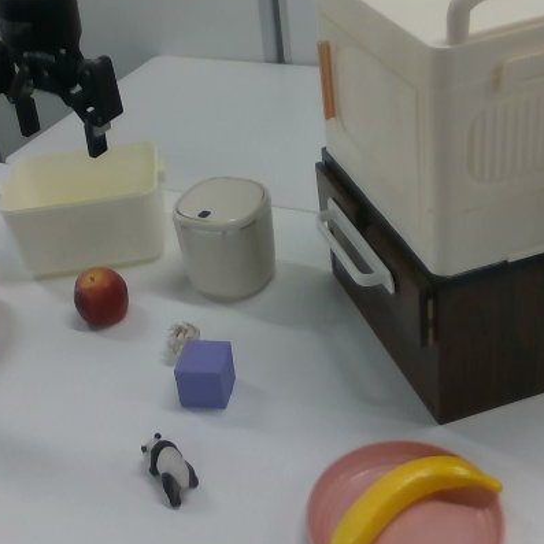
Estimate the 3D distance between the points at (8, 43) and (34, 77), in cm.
5.2
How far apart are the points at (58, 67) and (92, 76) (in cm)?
4.3
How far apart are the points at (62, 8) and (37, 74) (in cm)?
8.2
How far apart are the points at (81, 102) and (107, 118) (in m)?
0.032
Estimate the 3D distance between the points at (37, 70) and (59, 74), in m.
0.028
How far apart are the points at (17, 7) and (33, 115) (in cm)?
15.5
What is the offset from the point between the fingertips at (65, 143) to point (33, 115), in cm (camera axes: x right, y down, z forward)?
-3.6, -3.0, 1.2
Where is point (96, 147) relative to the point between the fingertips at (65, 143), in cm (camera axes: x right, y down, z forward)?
3.9, 0.8, -3.4
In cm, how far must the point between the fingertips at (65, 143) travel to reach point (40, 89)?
6.5
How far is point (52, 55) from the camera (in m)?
0.782
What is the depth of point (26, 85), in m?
0.834
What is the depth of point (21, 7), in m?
0.736
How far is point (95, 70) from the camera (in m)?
0.766
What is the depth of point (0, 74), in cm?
83.8
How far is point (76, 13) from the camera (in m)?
0.771
